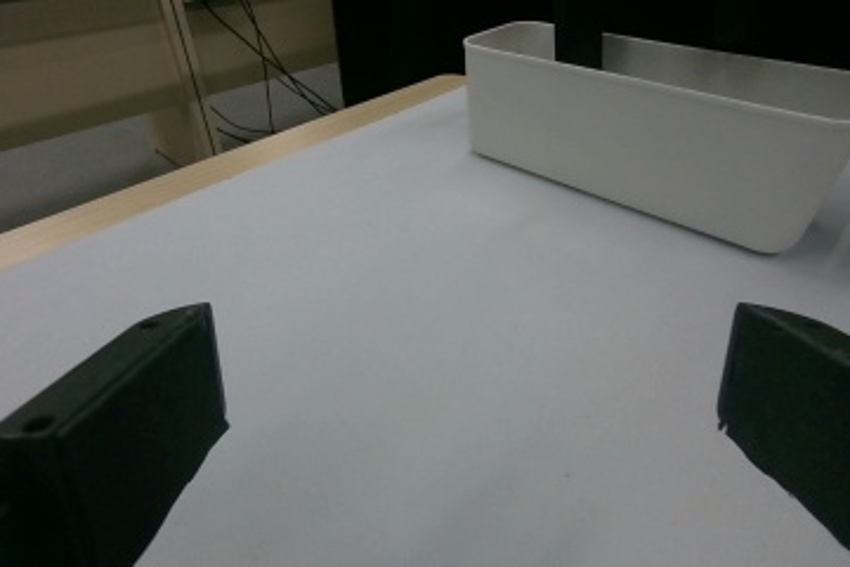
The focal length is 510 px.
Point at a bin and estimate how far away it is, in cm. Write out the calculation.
Position in the image: (685, 152)
Opposite edges: (468, 74), (840, 170)
Size in the image = sqrt((840 - 468)**2 + (170 - 74)**2) = 384 px
Physical size ~ 25.8 cm
Distance = focal length * physical size / size in the image = 510 * 25.8 / 384 = 34.3 cm
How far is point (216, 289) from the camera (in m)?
0.320
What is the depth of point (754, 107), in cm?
29.3
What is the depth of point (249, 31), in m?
1.559
